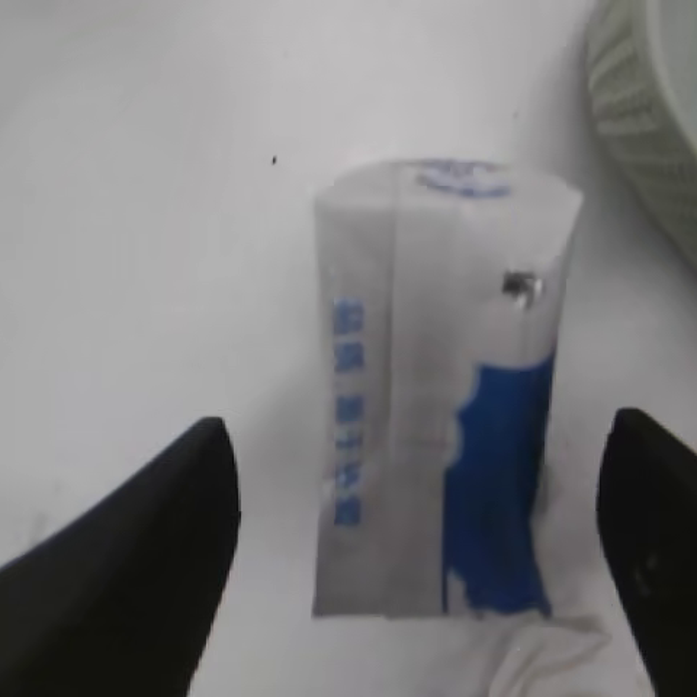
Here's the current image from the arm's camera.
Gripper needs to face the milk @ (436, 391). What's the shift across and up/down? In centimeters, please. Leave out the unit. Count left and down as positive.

(-0.2, -1.9)

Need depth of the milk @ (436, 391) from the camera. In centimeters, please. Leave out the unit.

10.7

